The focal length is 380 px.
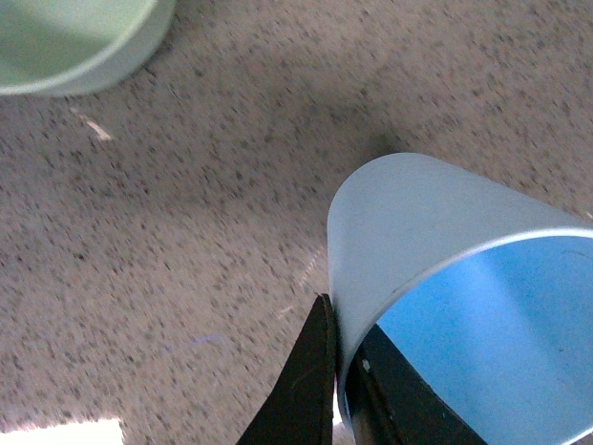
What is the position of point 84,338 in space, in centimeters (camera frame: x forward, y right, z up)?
(17.0, -9.6, -5.2)

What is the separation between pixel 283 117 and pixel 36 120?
0.107m

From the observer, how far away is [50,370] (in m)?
0.169

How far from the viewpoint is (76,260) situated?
0.169 m

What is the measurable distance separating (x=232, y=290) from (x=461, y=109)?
0.138 meters

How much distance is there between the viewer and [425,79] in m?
0.180

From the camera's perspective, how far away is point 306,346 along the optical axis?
0.077m

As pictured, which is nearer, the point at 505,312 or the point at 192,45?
the point at 505,312

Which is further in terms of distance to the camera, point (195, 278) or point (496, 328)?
point (195, 278)

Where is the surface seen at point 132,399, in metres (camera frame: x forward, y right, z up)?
(0.172, -0.075, -0.081)

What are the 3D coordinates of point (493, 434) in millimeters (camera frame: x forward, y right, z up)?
(104, 55, -59)

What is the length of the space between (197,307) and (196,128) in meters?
0.081

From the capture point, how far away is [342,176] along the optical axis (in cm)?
17.8

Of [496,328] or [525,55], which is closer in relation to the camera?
[496,328]

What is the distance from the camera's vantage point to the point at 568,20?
0.185m

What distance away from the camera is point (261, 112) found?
174 millimetres

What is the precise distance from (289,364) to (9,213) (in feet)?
0.520

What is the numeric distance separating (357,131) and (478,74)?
0.215ft

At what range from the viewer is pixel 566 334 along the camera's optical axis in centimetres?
10.7

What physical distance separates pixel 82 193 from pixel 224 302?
0.260ft

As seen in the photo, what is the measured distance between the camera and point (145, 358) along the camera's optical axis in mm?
173
